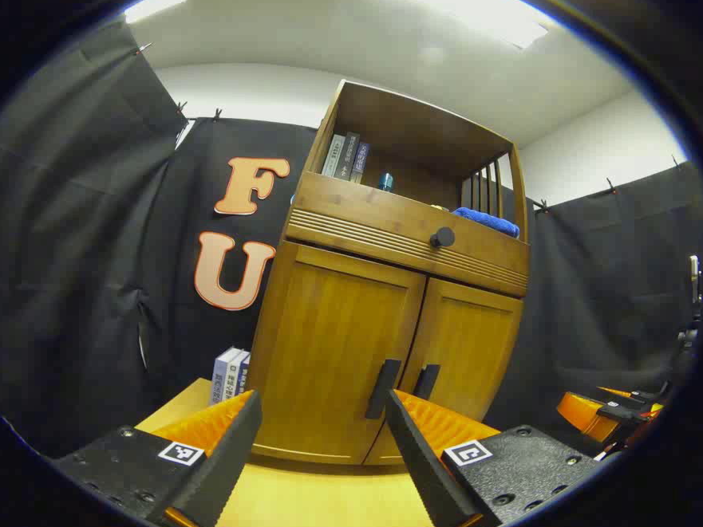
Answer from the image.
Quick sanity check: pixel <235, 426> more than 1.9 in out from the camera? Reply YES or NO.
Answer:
YES.
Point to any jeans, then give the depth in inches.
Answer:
I can't find the jeans in this picture.
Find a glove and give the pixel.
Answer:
I can't tell, because I don't see any glove.
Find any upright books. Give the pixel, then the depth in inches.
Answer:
<345, 156>, 26.5 in
